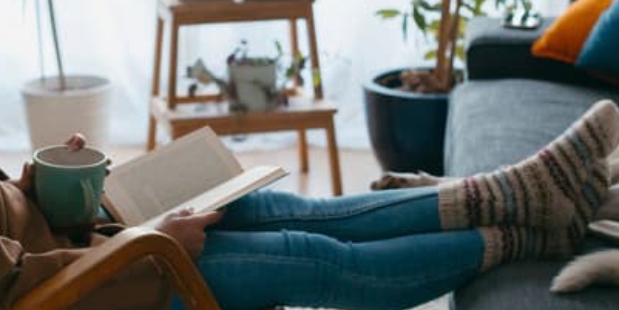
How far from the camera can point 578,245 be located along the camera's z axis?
2041 millimetres

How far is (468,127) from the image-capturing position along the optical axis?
2687mm

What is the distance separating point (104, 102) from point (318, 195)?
66 centimetres

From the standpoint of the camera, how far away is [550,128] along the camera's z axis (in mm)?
2601

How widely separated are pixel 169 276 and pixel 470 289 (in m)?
0.49

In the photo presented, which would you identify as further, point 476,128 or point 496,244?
point 476,128

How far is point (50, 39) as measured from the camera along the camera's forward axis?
411cm

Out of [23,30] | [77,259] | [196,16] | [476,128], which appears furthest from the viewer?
[23,30]

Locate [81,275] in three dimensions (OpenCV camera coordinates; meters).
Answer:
(-0.27, 0.14, 1.57)

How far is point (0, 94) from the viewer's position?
4.14 metres

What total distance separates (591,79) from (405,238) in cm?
117

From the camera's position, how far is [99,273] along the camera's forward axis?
62.2 inches

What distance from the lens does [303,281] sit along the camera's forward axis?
1903 millimetres

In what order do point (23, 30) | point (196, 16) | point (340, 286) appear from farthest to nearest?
point (23, 30)
point (196, 16)
point (340, 286)

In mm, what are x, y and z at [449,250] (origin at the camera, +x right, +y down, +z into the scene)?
(207, 141, 1960)

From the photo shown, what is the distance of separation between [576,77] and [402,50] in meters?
1.11

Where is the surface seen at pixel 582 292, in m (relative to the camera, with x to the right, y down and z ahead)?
(0.37, 0.19, 1.81)

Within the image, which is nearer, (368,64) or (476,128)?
(476,128)

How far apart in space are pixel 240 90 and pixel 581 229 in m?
1.42

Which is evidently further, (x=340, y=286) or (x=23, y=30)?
(x=23, y=30)

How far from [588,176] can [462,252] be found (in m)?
0.26

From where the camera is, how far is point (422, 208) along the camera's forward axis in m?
2.06

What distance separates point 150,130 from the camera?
3707 millimetres
